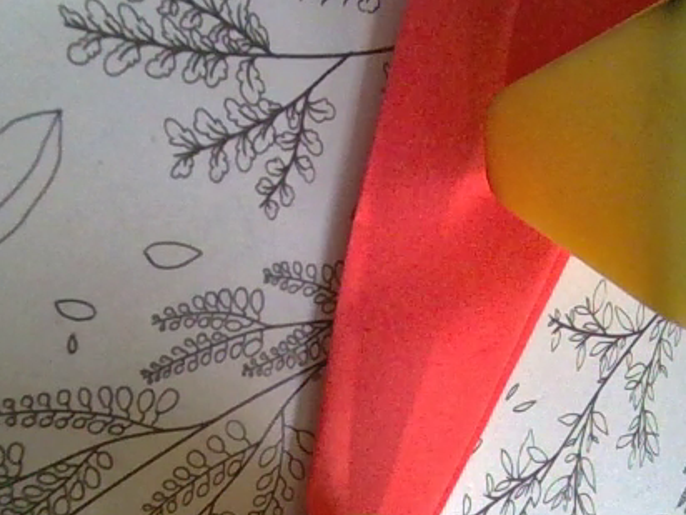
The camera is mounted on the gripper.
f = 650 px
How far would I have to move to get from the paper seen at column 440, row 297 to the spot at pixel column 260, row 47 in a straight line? 0.044 m
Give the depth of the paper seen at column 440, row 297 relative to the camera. 0.100 m
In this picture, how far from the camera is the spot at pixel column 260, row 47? 0.086 m
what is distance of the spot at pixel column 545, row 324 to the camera 0.118 m
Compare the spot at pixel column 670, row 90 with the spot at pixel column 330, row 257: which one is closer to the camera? The spot at pixel column 670, row 90
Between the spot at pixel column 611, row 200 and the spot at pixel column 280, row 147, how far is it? 0.041 m
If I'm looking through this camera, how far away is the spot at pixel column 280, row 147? 0.087 m
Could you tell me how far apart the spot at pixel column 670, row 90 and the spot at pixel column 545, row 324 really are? 0.060 m
